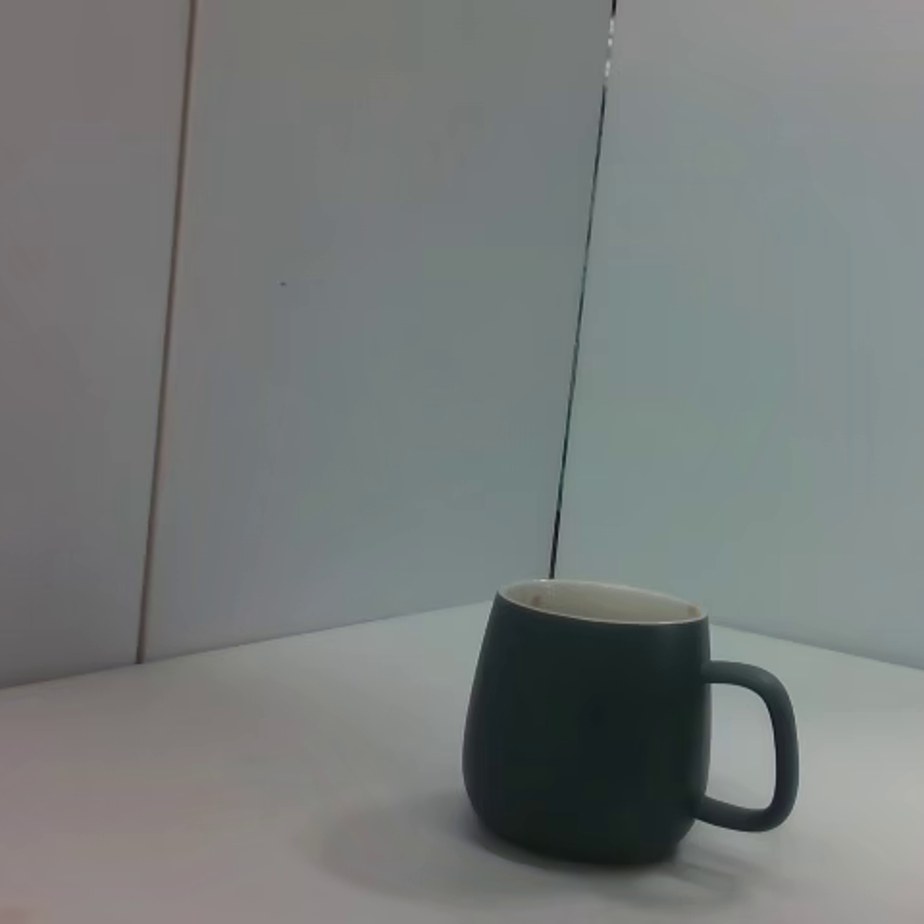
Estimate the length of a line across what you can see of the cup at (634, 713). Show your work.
Actual size ≈ 10.9 cm
Endpoints: (621, 863), (646, 591)
Apparent size = √((646 - 621)² + (863 - 591)²) = 273 px
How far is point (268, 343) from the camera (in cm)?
63.9
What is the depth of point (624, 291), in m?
0.883
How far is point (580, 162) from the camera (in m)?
0.864
